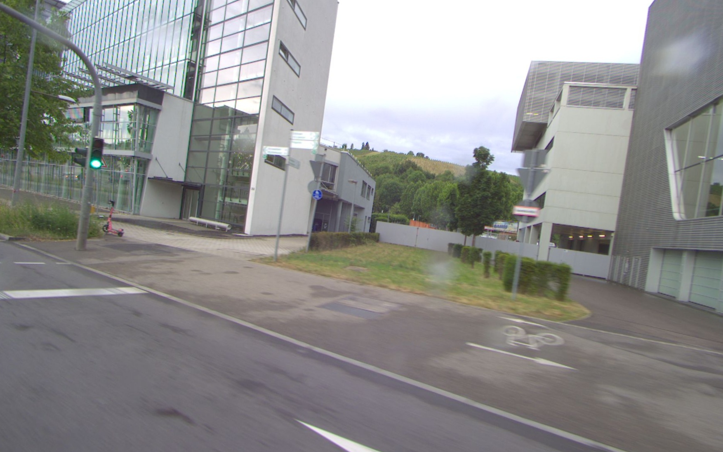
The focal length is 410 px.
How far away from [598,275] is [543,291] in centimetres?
2938

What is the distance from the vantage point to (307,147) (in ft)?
40.4

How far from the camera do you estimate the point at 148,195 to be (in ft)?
98.4

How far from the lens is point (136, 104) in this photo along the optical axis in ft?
95.0

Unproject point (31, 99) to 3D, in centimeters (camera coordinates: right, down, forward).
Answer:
(-1381, -509, 1734)

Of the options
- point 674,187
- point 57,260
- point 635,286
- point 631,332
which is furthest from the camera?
point 635,286

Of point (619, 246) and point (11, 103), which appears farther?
point (619, 246)

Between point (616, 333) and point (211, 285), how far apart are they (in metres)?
8.20

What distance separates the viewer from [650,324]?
35.4 ft

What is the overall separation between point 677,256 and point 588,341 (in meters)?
25.2

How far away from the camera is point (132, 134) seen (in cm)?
2932

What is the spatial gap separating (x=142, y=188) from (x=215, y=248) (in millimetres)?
18988

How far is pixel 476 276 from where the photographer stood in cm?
1702

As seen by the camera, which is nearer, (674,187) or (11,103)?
(11,103)

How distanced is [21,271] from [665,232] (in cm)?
3281

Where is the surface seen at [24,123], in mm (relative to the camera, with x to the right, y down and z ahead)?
(-13598, -3952, 16662)

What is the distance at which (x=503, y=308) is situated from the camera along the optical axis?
890 cm

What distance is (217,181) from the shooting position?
34.1 m

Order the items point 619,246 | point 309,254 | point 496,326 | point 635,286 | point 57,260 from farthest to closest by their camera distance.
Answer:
point 619,246 > point 635,286 > point 309,254 > point 57,260 > point 496,326

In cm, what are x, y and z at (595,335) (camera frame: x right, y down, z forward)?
(432, 196, 741)

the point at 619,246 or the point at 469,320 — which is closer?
the point at 469,320

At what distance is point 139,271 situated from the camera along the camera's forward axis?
30.3 ft

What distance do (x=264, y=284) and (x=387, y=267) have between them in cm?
674
